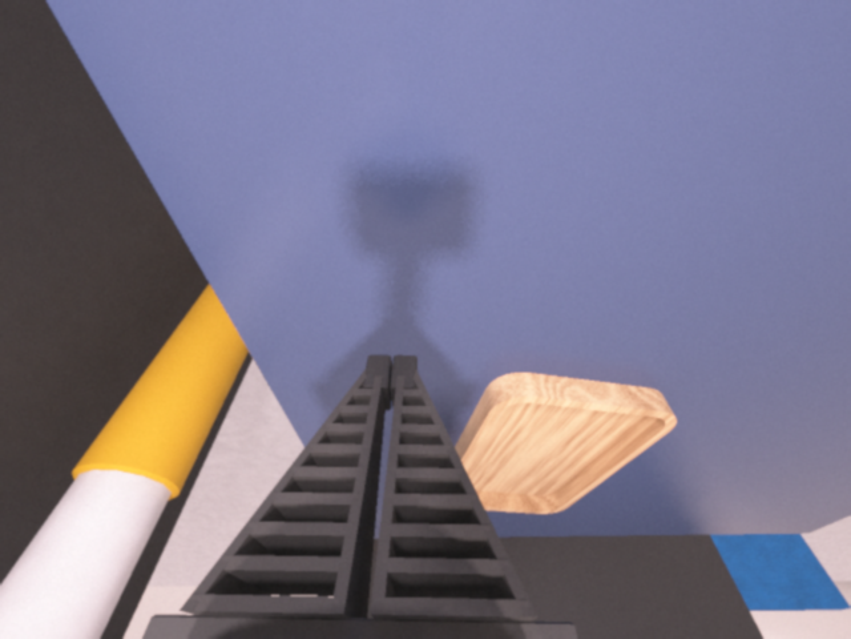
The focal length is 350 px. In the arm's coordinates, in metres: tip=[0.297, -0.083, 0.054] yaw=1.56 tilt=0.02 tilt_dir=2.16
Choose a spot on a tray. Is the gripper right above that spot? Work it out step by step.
Tray: at (555, 439)
Where the gripper would land: (402, 267)
Error right in the picture ≈ 0.126 m
Error up in the picture ≈ -0.185 m
Picture right, in the arm's axes = (cos(yaw), sin(yaw)) = (cos(1.56), sin(1.56)) = (0.011, 1.000)
Picture up, in the arm's axes = (-sin(yaw), cos(yaw)) = (-1.000, 0.011)
Move = error right · picture right + error up · picture up = 0.126 · (0.011, 1.000) + (-0.185) · (-1.000, 0.011) = (0.186, 0.124) m
Goal = tip + move = (0.297, -0.083) + (0.186, 0.124) = (0.483, 0.041) m
Length of the move = √(0.186² + 0.124²) = 0.224 m
Lined up (within 0.02 m)? 0.224 ≥ 0.02, so no
